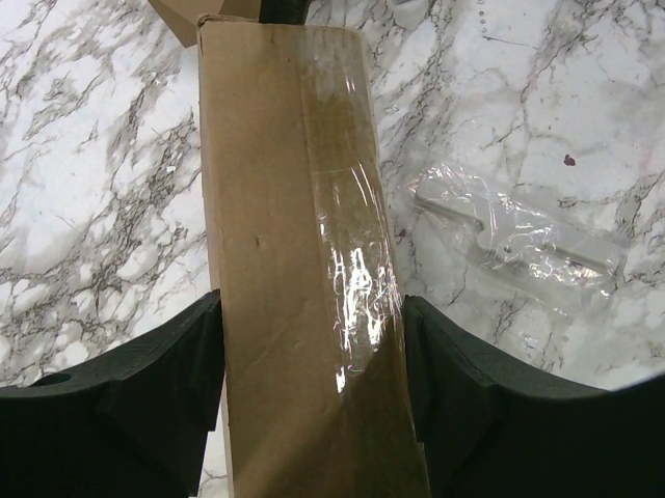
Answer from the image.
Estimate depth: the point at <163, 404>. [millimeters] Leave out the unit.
87

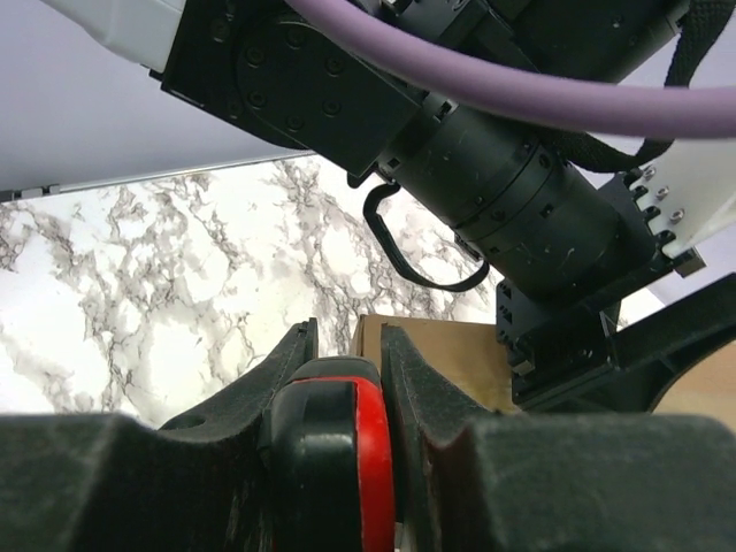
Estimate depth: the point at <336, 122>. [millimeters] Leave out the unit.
149

